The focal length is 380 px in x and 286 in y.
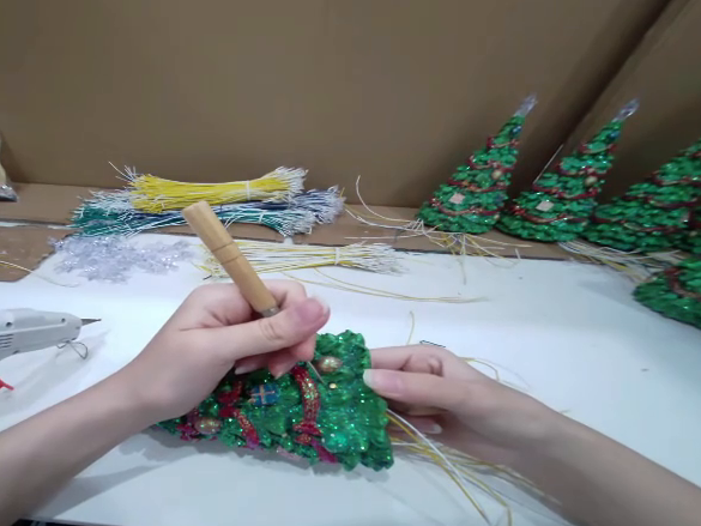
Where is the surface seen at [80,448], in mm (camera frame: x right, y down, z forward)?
(-116, 108, 126)

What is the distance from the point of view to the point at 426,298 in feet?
1.42

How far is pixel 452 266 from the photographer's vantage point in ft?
1.64

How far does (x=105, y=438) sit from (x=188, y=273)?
28.1 centimetres

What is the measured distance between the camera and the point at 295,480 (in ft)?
0.65

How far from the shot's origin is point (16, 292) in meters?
0.29

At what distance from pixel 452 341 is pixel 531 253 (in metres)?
0.26

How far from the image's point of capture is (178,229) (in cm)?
48.8

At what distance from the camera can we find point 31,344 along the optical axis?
0.19 meters

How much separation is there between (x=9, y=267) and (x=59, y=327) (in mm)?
204

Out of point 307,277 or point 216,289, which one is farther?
point 307,277

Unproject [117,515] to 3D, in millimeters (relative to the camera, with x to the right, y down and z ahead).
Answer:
(-118, 178, 148)

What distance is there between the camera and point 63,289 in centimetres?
31.3

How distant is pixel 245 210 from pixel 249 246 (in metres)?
0.10

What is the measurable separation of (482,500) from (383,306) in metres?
0.22

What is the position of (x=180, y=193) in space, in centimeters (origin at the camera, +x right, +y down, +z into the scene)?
(-22.4, -12.8, 49.0)

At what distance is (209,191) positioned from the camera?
0.51 metres

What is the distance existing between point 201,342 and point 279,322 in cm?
3.5

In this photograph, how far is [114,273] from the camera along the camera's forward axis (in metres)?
0.36
